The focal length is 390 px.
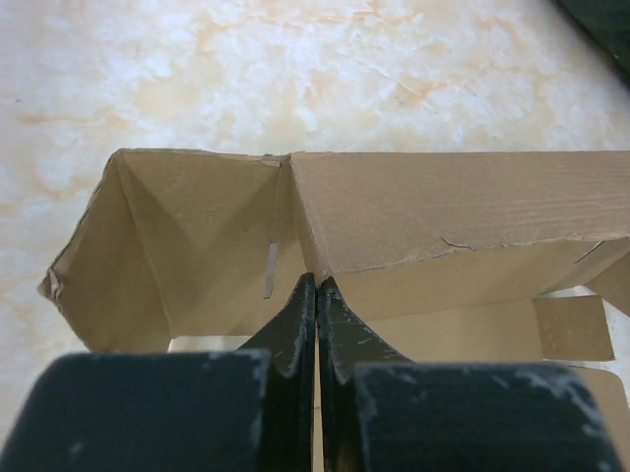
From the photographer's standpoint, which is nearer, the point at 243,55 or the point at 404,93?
the point at 243,55

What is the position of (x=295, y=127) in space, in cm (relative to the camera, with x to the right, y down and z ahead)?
(-2.1, -9.6, 33.6)

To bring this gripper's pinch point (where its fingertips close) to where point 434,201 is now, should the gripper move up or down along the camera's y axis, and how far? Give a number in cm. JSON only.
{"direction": "up", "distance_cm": 3.3}

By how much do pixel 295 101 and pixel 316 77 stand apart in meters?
0.033

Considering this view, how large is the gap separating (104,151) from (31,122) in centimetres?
5.5

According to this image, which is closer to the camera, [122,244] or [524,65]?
[122,244]

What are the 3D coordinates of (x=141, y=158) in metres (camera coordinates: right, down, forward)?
(-0.078, -0.034, 0.166)

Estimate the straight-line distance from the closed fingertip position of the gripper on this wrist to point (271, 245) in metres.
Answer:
0.074

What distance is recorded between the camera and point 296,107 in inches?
13.38

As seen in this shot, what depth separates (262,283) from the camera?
0.246m

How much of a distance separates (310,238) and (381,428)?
11.1 cm

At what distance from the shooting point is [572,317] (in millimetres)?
326

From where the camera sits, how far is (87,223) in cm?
14.9

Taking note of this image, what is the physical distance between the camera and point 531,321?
351 mm

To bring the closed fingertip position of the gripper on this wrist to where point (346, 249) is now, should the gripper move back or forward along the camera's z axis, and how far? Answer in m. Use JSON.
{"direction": "back", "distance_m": 0.018}

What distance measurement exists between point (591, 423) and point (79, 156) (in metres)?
0.336

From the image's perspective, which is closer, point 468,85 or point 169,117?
point 169,117

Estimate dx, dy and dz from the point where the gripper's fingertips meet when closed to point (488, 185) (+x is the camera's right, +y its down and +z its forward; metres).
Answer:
(0.072, -0.041, 0.017)

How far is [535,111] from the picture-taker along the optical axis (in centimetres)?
40.9

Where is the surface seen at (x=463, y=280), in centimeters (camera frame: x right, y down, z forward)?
(11.0, 3.4, 29.5)

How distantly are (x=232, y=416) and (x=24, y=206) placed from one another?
12.52 inches

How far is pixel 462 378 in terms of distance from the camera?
33mm

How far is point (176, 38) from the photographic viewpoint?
0.324m

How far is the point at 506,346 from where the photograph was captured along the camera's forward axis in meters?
0.339

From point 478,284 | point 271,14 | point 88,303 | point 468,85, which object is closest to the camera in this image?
point 88,303

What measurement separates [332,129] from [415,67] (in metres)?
0.117

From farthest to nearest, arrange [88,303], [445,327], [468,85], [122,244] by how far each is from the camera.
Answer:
[468,85] > [445,327] > [122,244] > [88,303]
